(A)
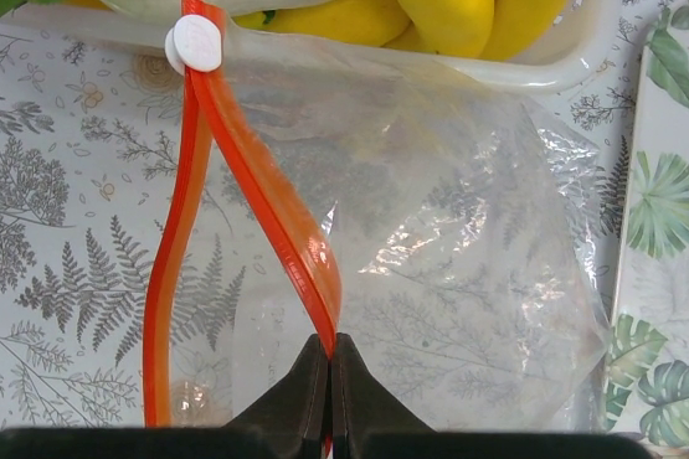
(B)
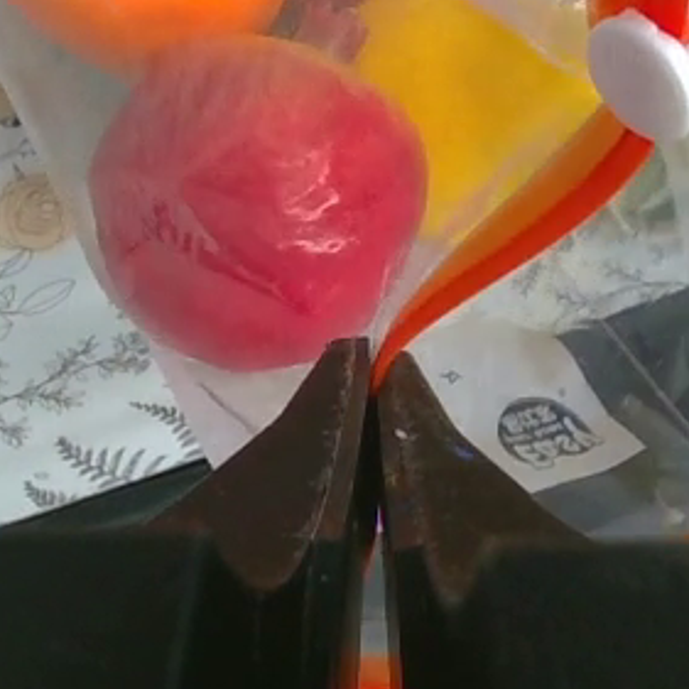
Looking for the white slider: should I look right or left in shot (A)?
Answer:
Left
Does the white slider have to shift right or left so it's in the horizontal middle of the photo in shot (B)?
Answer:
Left
